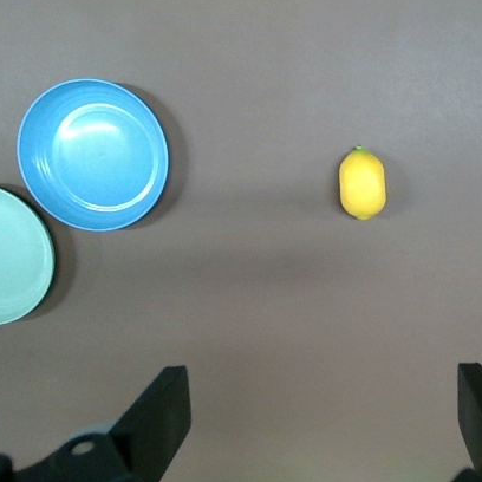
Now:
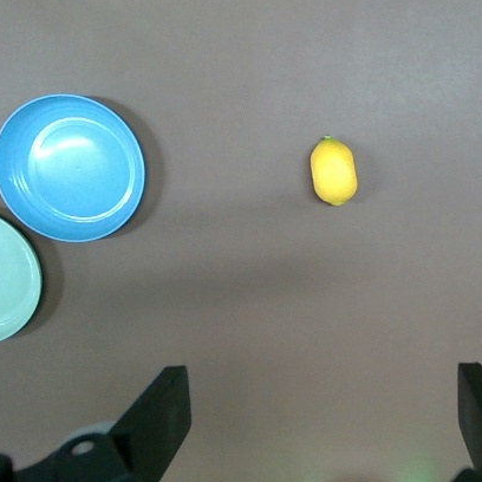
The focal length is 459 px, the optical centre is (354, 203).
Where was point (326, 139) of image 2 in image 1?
[358, 150]
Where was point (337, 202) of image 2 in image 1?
[362, 216]
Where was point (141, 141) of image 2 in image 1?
[167, 133]
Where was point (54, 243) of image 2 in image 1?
[71, 230]
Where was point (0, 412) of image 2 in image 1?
[1, 394]
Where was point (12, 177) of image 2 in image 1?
[35, 159]
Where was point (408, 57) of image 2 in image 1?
[451, 71]
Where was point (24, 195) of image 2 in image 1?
[45, 178]
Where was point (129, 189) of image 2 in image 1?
[150, 182]
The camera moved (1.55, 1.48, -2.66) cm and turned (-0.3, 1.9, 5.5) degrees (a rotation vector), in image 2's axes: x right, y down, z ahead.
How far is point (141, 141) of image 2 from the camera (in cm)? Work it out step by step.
In image 1: (167, 133)
Lens distortion: small
With the camera's turn undone = (167, 133) rotated by (0.3, -1.9, -5.5) degrees = (143, 149)
Parallax in y = 149 − 141 = 8 px, too small to triangulate
Depth ≈ 62.5 cm
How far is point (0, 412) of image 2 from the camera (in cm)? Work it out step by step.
In image 1: (1, 394)
Lens distortion: too large to triangulate
Depth ≈ 68.5 cm
